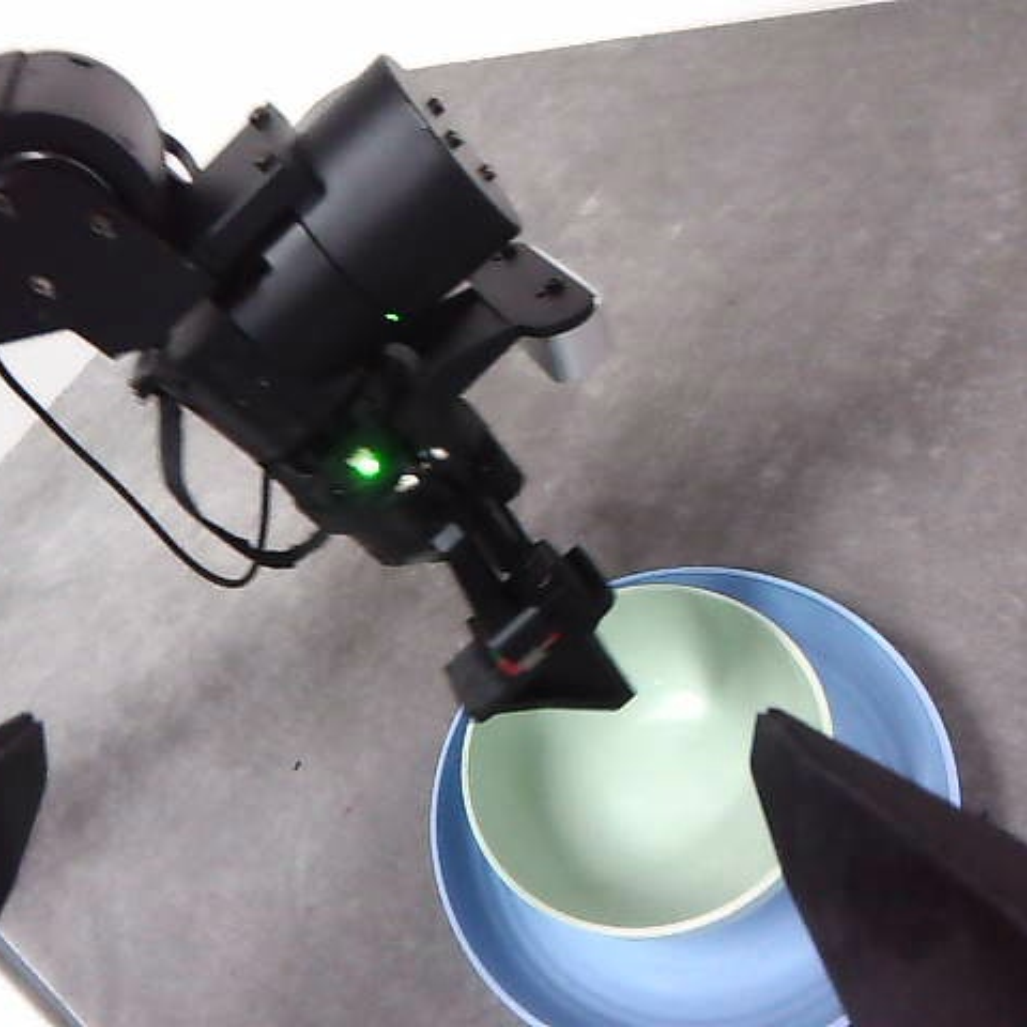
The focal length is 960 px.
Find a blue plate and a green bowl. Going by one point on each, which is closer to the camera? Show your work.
Blue plate: at (745, 972), depth ~ 34.4 cm
Green bowl: at (621, 818), depth ~ 39.5 cm
Depths: 34.4 < 39.5
Closer: blue plate
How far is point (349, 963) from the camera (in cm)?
41.6
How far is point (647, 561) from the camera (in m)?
0.470
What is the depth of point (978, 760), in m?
0.352
